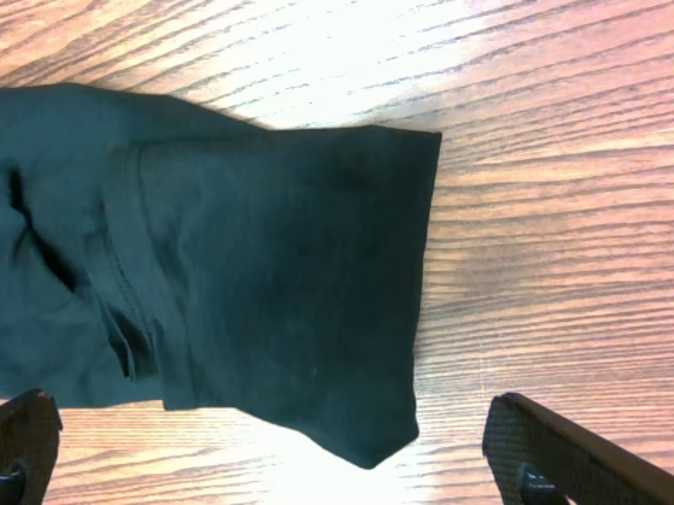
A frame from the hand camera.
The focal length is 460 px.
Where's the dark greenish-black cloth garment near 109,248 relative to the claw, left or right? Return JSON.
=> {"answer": "left"}
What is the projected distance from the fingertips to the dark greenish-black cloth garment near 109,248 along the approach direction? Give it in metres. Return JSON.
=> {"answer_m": 0.145}
